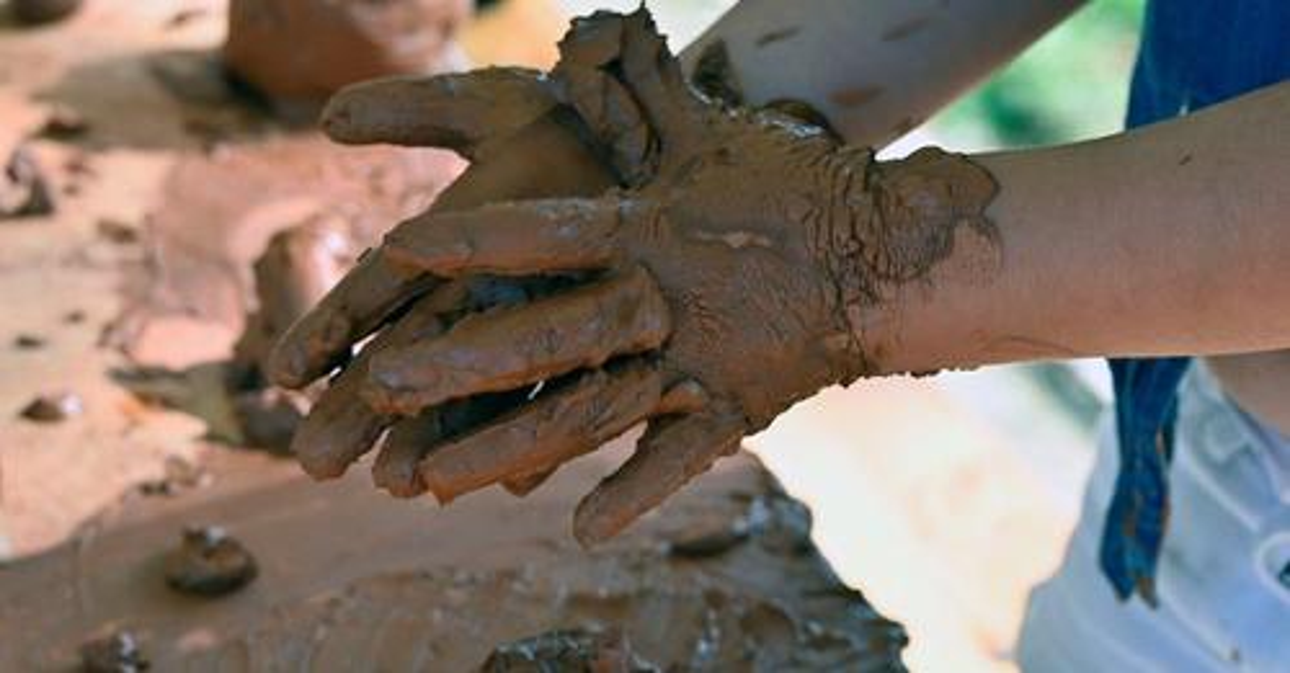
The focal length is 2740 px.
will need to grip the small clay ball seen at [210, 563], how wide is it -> Just about 3 cm.
